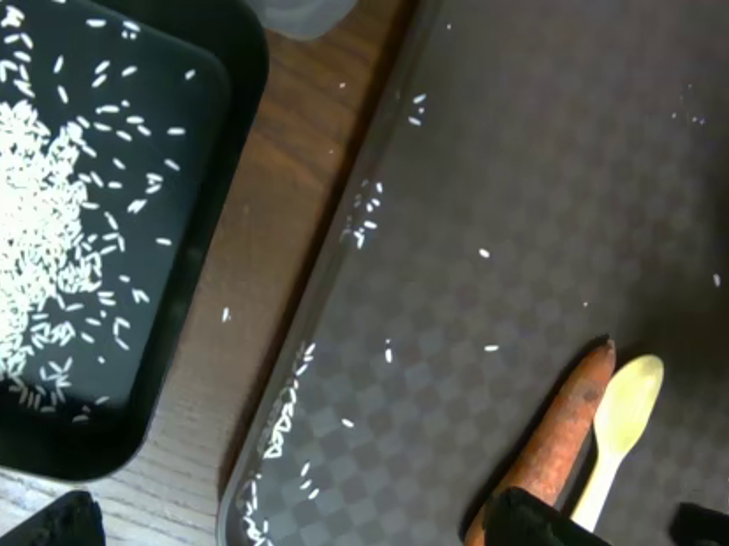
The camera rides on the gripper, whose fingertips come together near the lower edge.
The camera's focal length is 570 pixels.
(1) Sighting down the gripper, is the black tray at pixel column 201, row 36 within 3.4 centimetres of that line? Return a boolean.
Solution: False
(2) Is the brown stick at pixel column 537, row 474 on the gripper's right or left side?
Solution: Right
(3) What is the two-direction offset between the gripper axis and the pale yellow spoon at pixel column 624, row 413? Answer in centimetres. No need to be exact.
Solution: Right 17 centimetres, down 10 centimetres
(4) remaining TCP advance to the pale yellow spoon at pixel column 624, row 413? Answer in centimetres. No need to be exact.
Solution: Roughly 17 centimetres
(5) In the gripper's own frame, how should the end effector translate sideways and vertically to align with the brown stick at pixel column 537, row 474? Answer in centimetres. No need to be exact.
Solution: Right 12 centimetres, down 11 centimetres
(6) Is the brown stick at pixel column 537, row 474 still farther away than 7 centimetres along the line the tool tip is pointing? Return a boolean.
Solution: True
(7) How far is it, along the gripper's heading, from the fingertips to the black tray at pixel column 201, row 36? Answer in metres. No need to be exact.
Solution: Roughly 0.18 metres
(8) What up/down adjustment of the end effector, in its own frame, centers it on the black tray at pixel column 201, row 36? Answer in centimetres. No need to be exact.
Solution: Up 7 centimetres
